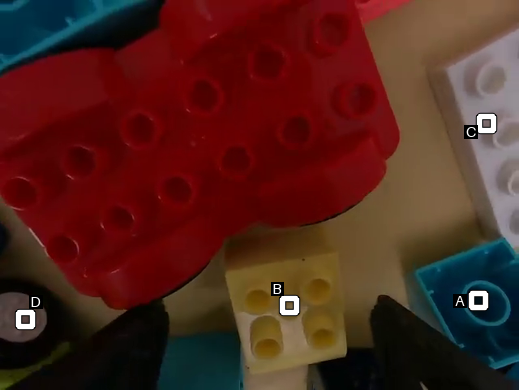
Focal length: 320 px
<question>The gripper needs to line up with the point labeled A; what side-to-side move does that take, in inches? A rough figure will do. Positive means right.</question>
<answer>3</answer>
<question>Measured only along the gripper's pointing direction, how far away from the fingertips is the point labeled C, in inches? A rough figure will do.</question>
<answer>1</answer>
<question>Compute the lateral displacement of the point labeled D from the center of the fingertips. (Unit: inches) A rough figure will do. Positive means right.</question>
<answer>-3</answer>
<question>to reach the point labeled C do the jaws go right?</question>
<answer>Yes</answer>
